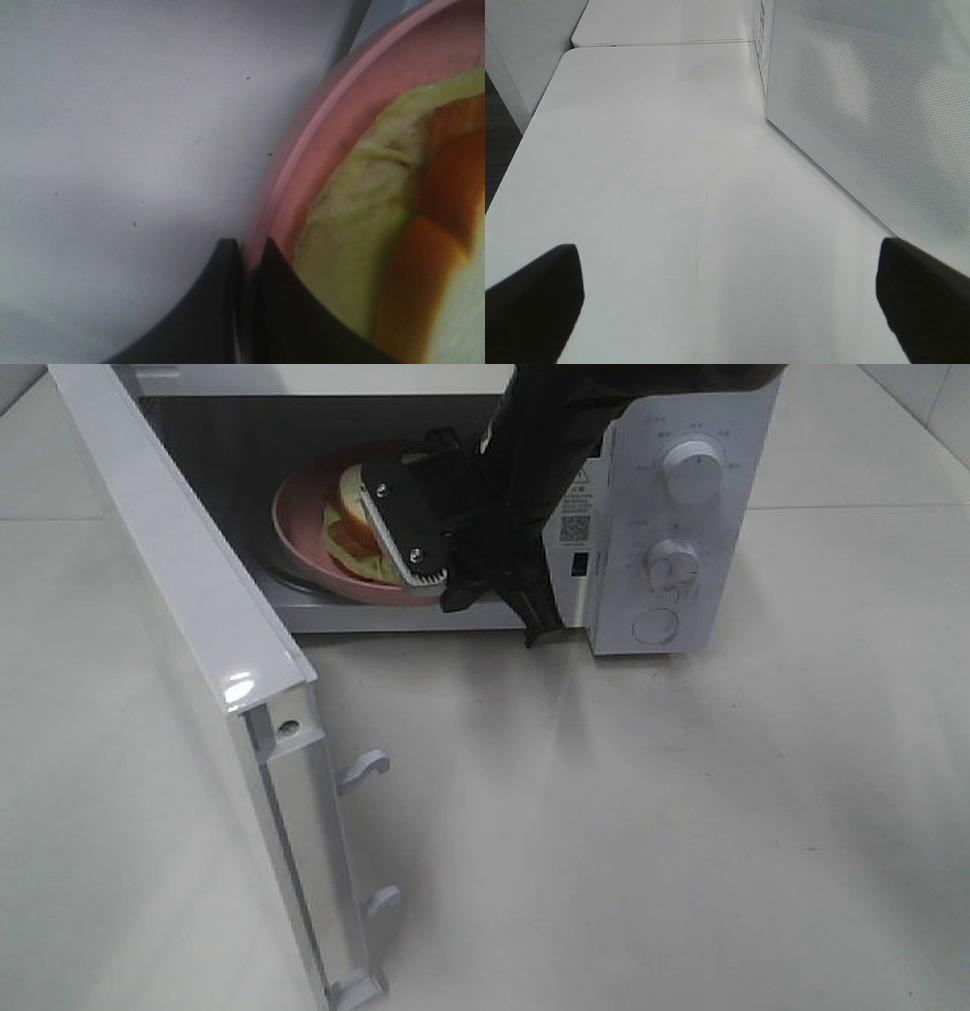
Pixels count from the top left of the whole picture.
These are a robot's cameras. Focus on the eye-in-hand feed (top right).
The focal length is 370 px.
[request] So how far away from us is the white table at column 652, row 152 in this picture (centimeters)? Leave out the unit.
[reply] 51.3
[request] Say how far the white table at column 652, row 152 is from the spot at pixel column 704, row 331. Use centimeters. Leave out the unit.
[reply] 25.2
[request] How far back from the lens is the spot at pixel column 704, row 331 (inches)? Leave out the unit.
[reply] 13.7
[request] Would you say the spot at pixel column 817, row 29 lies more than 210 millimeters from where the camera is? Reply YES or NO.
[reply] YES
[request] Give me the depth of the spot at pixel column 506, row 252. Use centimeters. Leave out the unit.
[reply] 40.9
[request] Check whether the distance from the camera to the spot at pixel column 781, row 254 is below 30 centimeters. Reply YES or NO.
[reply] NO
